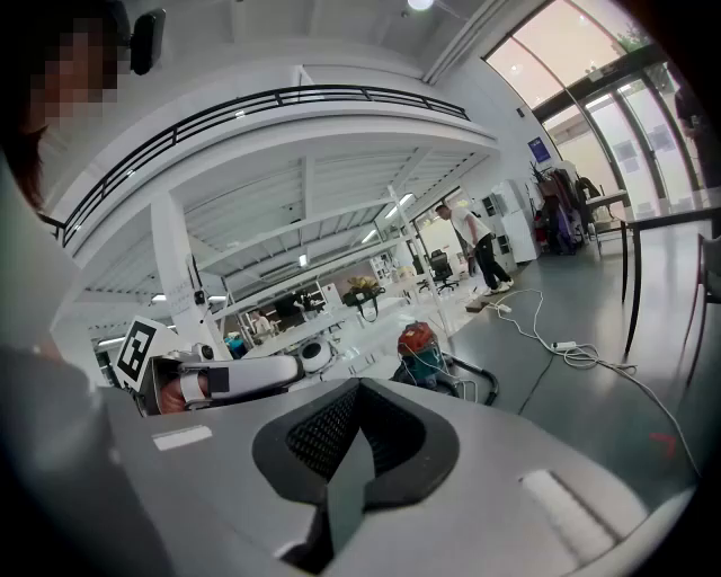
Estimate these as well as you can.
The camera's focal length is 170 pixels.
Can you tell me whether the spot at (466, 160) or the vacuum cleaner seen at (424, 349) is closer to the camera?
That's the vacuum cleaner seen at (424, 349).
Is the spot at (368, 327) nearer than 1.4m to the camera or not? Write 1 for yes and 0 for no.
0
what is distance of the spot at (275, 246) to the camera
About 1.55m from the camera.
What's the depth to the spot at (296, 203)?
Looks like 2.71m.
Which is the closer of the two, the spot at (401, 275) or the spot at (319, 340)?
Should be the spot at (319, 340).
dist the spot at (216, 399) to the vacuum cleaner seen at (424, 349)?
About 1.21m apart.
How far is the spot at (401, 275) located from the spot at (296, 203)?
Approximately 2.28m.
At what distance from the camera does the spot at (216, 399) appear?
It's about 0.09m away.
